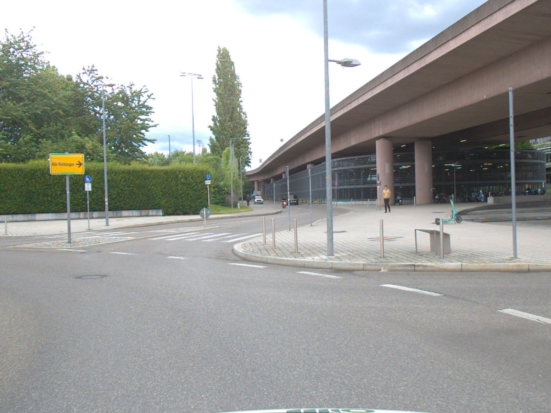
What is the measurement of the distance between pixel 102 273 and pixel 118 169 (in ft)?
102

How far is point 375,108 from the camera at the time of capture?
59520 mm

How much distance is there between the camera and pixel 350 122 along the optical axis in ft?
231

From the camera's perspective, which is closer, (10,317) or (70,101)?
(10,317)

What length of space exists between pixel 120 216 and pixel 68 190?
13.6 ft

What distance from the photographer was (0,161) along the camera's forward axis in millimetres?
42922

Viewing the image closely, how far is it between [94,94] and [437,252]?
39407mm

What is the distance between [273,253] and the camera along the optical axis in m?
16.0

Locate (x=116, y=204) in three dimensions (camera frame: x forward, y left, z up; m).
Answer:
(43.37, 12.22, 0.11)

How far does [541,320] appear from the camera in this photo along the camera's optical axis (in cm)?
689

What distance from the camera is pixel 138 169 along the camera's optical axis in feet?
145

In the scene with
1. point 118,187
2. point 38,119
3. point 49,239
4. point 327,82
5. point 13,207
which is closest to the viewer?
point 327,82

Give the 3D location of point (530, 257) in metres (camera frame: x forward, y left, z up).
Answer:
(12.26, -5.74, -1.09)

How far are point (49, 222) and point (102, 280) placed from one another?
99.7ft

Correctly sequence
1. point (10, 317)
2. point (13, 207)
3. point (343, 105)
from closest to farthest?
point (10, 317), point (13, 207), point (343, 105)

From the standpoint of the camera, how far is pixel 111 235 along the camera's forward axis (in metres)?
27.6

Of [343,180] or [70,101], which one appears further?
[343,180]

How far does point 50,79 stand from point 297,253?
38.8 meters

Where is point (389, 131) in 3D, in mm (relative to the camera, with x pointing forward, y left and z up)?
(60711, -12531, 7812)

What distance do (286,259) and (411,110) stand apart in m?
42.7

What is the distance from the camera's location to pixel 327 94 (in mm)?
14542

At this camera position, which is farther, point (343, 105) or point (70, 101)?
point (343, 105)

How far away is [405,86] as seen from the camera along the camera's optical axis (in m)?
47.9
